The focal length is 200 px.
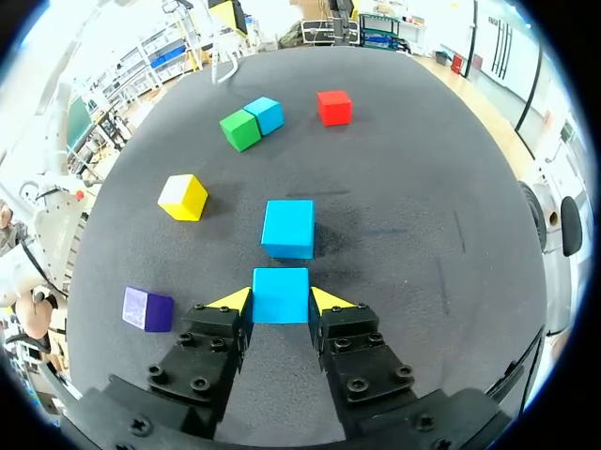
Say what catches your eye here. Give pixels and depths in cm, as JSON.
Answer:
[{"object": "held blue cube", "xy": [280, 295], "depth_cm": 9.8}]

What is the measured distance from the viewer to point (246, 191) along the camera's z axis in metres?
0.173

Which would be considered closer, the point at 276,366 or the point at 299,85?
the point at 276,366

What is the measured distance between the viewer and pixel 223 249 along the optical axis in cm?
15.0

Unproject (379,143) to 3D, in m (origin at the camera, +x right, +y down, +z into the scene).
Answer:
(0.095, -0.076, 0.179)

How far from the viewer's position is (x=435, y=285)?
0.110m

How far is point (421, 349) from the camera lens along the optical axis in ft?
0.297

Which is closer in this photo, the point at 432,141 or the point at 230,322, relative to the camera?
the point at 230,322

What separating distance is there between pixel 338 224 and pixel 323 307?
7.9cm

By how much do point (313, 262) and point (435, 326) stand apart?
107 mm

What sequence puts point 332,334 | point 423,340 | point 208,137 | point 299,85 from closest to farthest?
1. point 332,334
2. point 423,340
3. point 208,137
4. point 299,85

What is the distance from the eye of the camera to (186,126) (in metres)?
0.256

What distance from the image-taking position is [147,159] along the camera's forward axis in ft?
0.771

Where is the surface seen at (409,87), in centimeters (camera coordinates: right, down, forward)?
(20.9, -22.2, 23.4)

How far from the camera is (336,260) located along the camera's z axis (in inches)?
5.24

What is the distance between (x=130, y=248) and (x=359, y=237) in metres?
0.226

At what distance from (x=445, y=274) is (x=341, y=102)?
7.36 inches

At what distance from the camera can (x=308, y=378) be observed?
97 millimetres
